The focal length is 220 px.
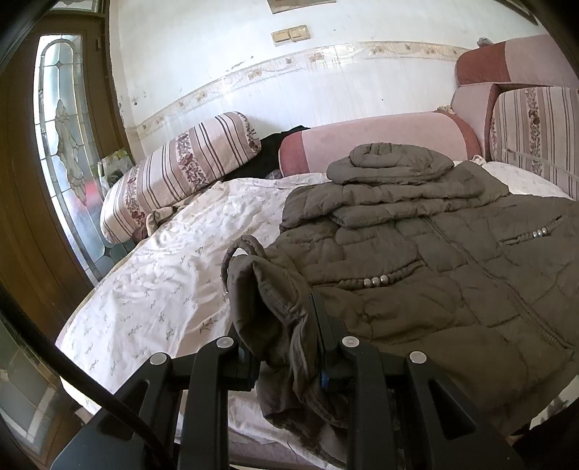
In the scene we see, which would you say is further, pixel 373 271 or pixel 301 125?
pixel 301 125

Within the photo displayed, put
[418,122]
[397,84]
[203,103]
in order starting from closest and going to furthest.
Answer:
[418,122] < [397,84] < [203,103]

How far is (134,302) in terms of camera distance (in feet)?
1.086

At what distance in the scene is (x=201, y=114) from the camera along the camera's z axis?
3.109 ft

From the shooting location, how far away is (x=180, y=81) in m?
0.860

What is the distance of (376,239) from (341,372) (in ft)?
0.833

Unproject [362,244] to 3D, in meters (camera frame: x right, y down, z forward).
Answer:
(0.100, 0.003, 0.291)

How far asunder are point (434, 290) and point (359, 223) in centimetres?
17.6

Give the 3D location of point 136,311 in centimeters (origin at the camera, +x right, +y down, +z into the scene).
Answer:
(-25.7, 11.8, 30.1)

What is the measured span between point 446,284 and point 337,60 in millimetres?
1051

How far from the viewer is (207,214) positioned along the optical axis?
2.298 ft

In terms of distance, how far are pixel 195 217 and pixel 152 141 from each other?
2.567 ft

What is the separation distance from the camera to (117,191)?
756mm

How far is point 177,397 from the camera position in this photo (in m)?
0.058

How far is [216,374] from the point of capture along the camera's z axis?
6.0 cm

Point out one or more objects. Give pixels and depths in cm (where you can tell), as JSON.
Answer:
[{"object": "white patterned sheet", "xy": [163, 282], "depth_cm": 37.6}, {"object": "glazed wooden door", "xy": [62, 145]}, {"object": "pink bolster", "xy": [380, 141]}, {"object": "large olive-brown quilted jacket", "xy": [434, 260], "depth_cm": 21.2}]

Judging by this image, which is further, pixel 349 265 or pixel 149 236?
pixel 149 236

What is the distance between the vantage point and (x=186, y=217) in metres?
0.714
